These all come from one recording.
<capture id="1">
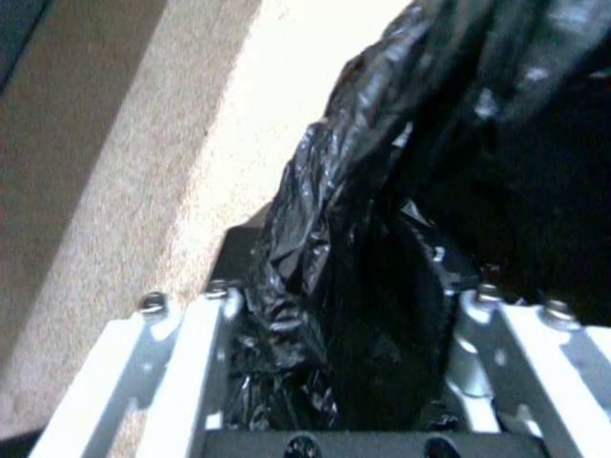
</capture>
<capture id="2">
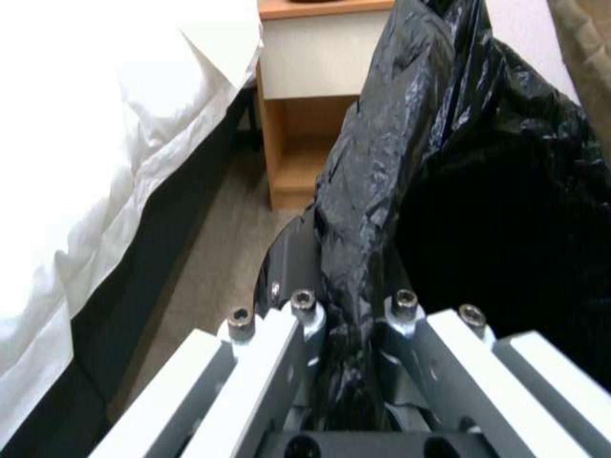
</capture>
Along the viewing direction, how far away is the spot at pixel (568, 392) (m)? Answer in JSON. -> {"result_m": 0.064}
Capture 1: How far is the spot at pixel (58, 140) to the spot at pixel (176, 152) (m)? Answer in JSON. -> {"result_m": 0.183}
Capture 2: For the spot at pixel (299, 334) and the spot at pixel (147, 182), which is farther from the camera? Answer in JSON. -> {"result": "spot at pixel (147, 182)"}
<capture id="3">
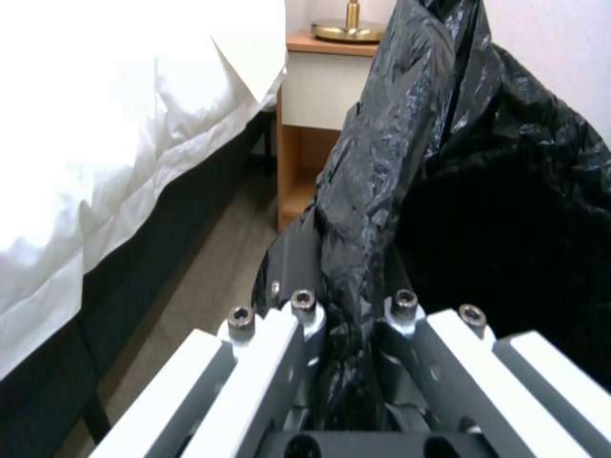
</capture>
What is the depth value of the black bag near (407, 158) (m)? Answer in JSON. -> {"result_m": 0.102}
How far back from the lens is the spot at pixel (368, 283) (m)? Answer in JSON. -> {"result_m": 0.091}
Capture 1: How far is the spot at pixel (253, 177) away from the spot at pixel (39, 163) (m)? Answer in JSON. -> {"result_m": 0.316}
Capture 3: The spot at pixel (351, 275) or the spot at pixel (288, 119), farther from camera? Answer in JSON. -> {"result": "spot at pixel (288, 119)"}
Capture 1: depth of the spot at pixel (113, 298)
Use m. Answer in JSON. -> {"result_m": 0.386}
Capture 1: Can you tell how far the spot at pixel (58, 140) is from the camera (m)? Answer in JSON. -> {"result_m": 0.442}
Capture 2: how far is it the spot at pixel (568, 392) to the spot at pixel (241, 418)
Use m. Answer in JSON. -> {"result_m": 0.068}
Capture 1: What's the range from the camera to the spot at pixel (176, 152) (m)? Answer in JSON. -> {"result_m": 0.417}
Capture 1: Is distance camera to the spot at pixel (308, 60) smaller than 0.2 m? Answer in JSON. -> {"result": false}
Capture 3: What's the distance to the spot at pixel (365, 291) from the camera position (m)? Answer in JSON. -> {"result_m": 0.091}
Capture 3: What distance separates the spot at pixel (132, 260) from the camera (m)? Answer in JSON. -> {"result_m": 0.458}
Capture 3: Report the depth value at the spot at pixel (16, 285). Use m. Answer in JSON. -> {"result_m": 0.236}
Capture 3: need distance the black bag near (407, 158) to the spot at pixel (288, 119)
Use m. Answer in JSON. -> {"result_m": 0.817}
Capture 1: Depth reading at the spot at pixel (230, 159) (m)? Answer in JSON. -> {"result_m": 0.406}
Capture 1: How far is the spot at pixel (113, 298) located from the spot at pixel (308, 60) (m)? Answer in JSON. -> {"result_m": 0.344}
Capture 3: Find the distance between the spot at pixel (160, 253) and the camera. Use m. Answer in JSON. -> {"result_m": 0.537}
